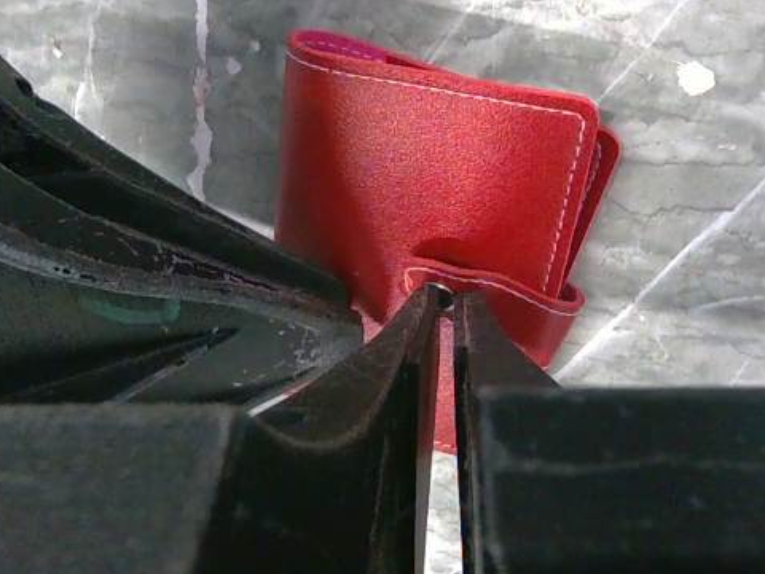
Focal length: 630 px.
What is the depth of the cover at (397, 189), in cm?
15.2
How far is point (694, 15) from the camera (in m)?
0.128
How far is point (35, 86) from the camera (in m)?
0.176
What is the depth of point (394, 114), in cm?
13.3
